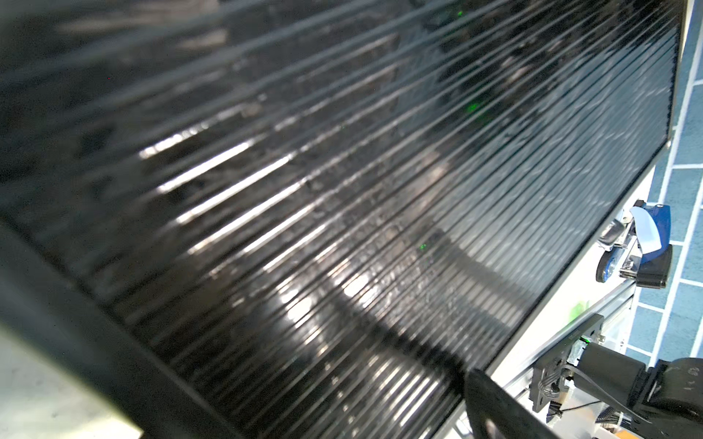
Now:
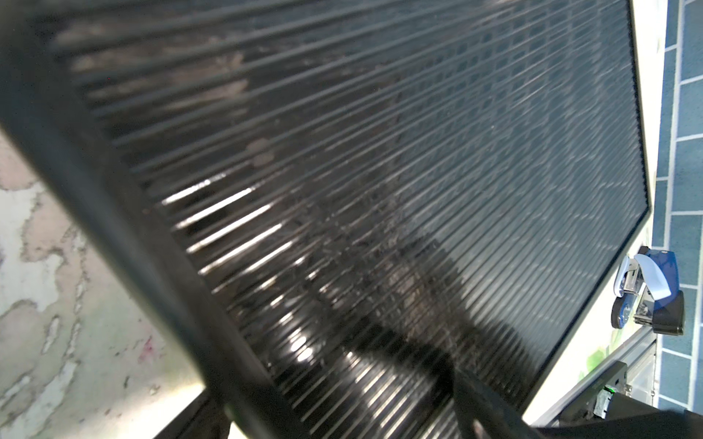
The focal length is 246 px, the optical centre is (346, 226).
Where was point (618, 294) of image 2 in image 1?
[607, 248]
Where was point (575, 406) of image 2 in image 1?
[550, 355]
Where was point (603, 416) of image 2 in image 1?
[576, 364]
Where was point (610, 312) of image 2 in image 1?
[596, 266]
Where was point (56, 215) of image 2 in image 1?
out of view
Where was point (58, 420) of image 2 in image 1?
out of view
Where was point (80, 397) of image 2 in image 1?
out of view
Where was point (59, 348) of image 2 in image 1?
out of view
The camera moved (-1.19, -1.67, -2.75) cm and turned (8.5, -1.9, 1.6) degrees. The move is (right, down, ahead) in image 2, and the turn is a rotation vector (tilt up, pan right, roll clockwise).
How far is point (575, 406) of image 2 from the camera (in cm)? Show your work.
Same point in image 1: (550, 355)
Lens distortion: small, but non-square pixels can throw off triangulation
Depth by eye ≈ 30.0 cm
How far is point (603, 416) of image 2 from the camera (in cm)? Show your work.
Same point in image 1: (576, 364)
Lens distortion: small, but non-square pixels can throw off triangulation
Depth by eye ≈ 32.3 cm
